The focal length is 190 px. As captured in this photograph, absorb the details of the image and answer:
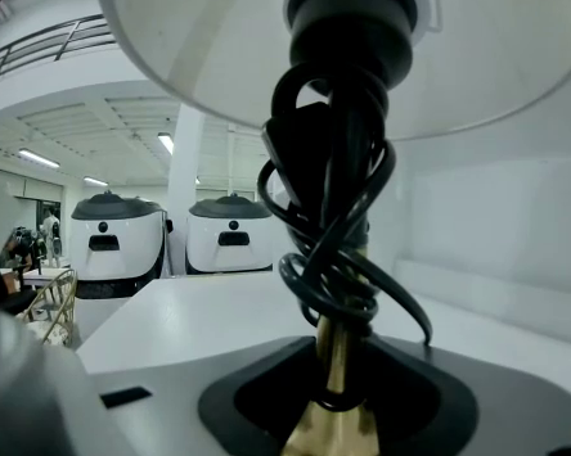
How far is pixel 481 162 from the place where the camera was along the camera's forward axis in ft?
0.719

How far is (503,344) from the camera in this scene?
119mm

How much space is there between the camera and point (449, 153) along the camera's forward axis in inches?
11.09

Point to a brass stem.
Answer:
(332,362)

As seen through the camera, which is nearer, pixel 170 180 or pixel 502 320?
pixel 502 320

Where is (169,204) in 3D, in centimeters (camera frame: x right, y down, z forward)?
(-103.1, -20.7, 167.7)

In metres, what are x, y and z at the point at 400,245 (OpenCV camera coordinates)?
(0.263, 0.040, 0.392)

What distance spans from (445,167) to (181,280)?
70.0cm

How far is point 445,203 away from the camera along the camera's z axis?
29.3 cm

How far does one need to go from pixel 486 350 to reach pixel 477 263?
158 mm

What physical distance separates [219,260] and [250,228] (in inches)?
9.49

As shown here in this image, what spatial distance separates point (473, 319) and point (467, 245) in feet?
0.429

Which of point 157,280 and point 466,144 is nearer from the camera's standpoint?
point 466,144

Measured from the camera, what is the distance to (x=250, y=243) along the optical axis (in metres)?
1.115

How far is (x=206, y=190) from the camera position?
4.244 m

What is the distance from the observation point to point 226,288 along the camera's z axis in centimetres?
46.5

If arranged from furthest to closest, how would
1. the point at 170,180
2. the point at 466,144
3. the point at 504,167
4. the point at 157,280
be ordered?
1. the point at 170,180
2. the point at 157,280
3. the point at 466,144
4. the point at 504,167

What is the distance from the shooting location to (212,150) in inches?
148.20
